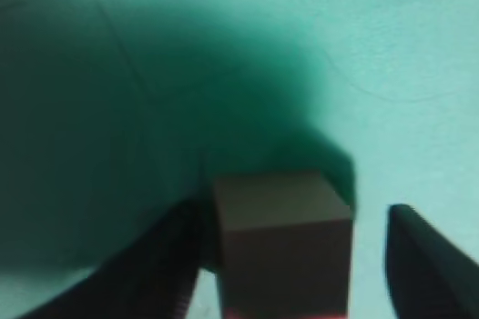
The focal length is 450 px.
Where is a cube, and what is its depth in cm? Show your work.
Position in the image: (281, 251)
Edges: (221, 256), (350, 251)
Size in pixels = sqrt((350 - 221)^2 + (256 - 251)^2) = 129 px
Real size: about 3.0 cm
Depth = focal length * real size / size in pixels = 450 * 3.0 / 129 = 10.5 cm
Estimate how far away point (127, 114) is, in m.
0.11
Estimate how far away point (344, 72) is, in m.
0.12
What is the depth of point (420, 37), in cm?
12.8
